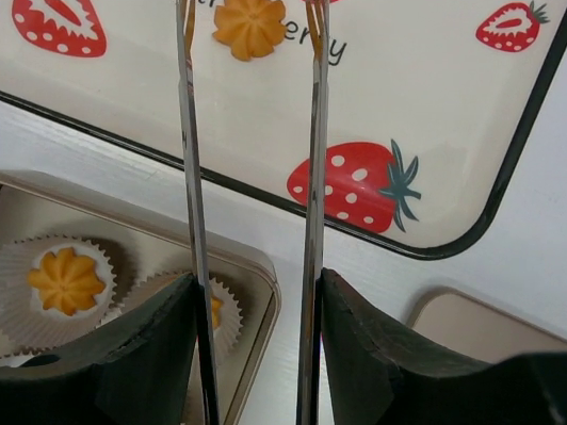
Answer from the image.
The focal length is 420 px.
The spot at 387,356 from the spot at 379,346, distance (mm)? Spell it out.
Six millimetres
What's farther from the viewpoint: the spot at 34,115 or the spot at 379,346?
The spot at 34,115
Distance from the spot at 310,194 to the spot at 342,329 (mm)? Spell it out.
One hundred sixty-nine millimetres
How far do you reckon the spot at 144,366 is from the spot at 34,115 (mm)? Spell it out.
Two hundred thirty millimetres
